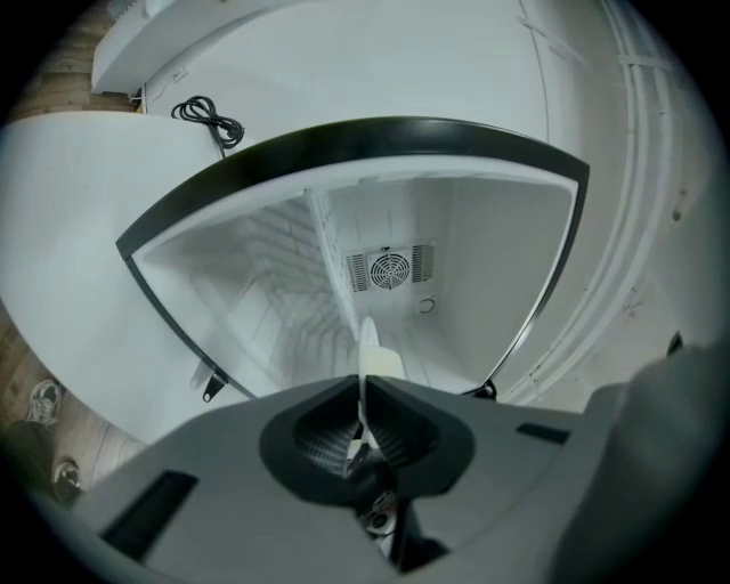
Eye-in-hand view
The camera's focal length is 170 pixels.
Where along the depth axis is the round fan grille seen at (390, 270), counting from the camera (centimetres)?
34.3 centimetres
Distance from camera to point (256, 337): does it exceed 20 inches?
No
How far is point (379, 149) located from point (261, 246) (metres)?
0.294 metres
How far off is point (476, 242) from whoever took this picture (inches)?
9.8 inches
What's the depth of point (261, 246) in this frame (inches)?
11.4 inches
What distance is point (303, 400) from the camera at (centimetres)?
6.9 centimetres
